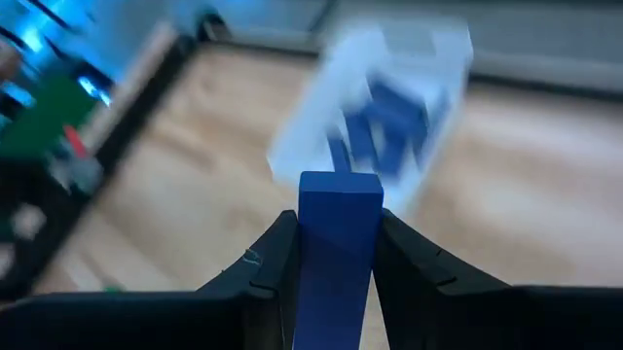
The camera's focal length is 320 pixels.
Input: From this vantage point, how far off is the spot at (268,239) in inches? Round it.
Output: 3 in.
Input: How far from the camera would you say the spot at (21,259) is?
Options: 20 in | 31 in
Output: 20 in
Input: Is the gap between the camera and the dark blue rectangular block at (339,247) smaller than 2 in?
Options: Yes | No
Output: No
Input: Give the depth of the spot at (61,202) relative to the camera.
Options: 12 in | 20 in | 7 in | 4 in
Output: 20 in
